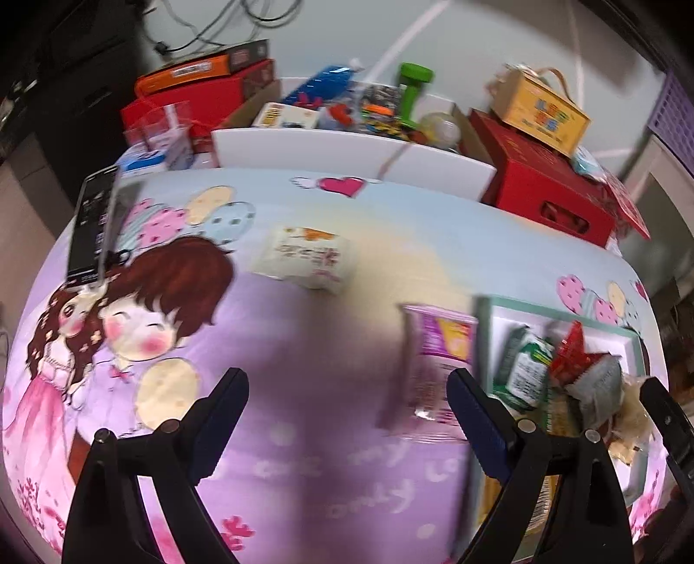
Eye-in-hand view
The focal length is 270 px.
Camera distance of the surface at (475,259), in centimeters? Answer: Approximately 26.3 centimeters
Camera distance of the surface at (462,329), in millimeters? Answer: Approximately 189 millimeters
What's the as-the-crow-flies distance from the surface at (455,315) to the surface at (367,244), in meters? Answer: Approximately 0.107 meters
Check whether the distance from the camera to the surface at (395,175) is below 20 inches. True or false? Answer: True
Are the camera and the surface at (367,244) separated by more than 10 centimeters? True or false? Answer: True
